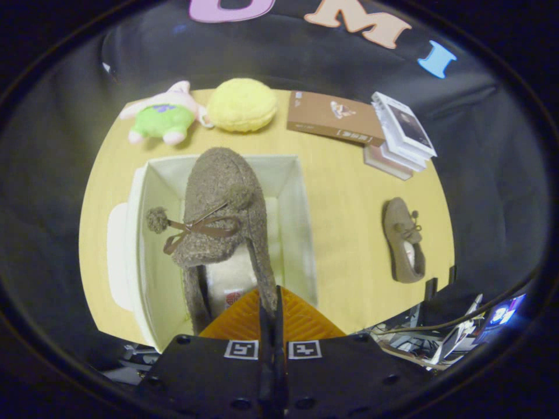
Operator: How far is the storage box seen at 299,232 from the spot at 234,91, in millimeters? Roughly is fine.
Robot: 370 millimetres
Operator: Okay, the spot at 253,161 versus the spot at 326,139: which one's closer to the camera?
Robot: The spot at 253,161
Operator: Which one is deeper in the image, the spot at 378,180 or the storage box seen at 299,232?
Robot: The spot at 378,180
Operator: how far is the spot at 253,161 from the spot at 326,139 in real life
(Unit: millimeters) Roughly is fine.
Robot: 324 millimetres
